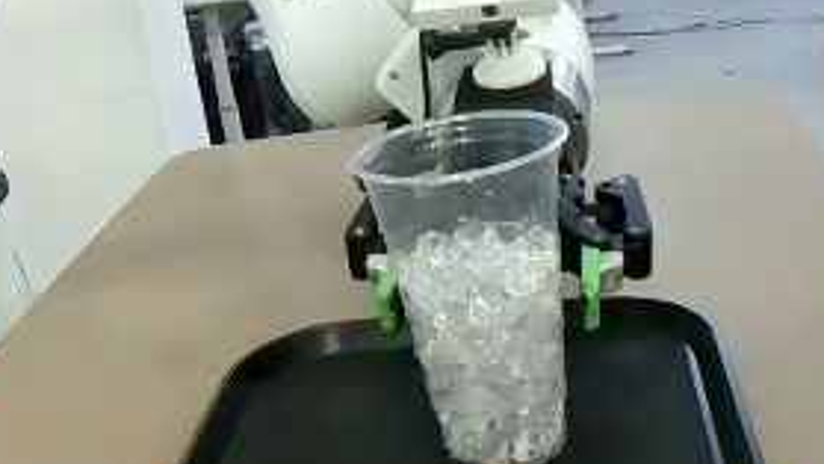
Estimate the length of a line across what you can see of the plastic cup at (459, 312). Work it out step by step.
Real size ≈ 14.9 cm
Opposite edges: (459, 116), (459, 462)
Size in pixels = 462 − 116 = 346 px
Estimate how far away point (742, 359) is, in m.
0.51
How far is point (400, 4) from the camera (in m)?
0.64
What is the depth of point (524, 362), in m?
0.44
